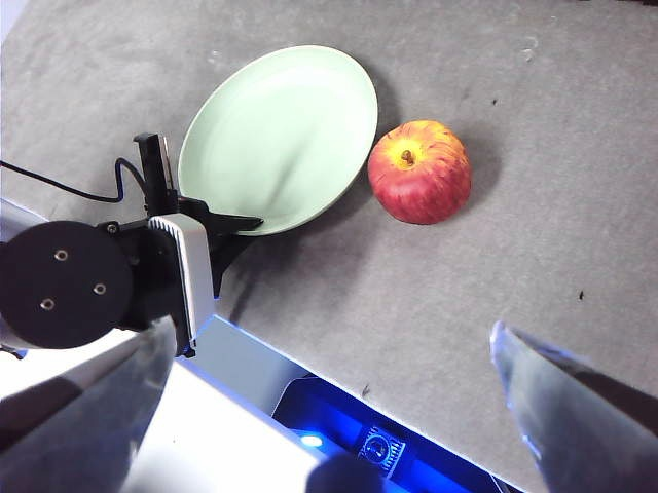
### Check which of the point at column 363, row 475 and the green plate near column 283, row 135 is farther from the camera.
green plate near column 283, row 135

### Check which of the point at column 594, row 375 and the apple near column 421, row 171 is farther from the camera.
apple near column 421, row 171

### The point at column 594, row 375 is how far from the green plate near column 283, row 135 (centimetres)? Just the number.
39

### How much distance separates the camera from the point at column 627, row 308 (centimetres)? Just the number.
29

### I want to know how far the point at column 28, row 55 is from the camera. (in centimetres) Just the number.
70

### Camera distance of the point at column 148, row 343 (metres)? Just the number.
0.11

